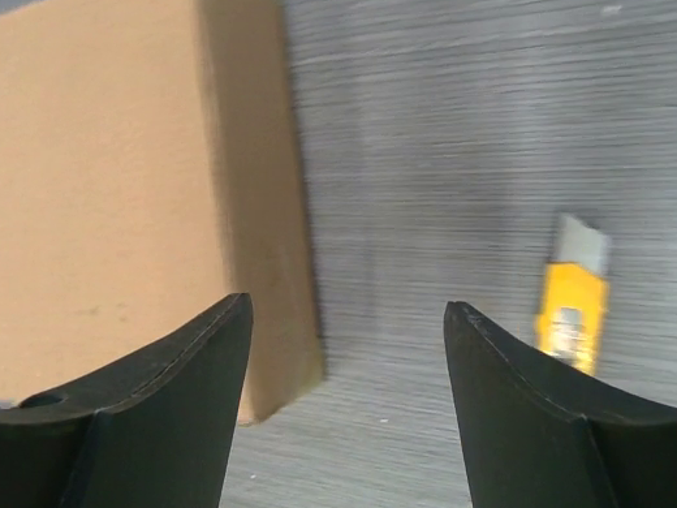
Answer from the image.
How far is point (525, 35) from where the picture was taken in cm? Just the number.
19.9
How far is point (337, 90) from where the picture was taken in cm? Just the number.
23.4
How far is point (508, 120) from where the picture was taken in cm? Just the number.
20.7
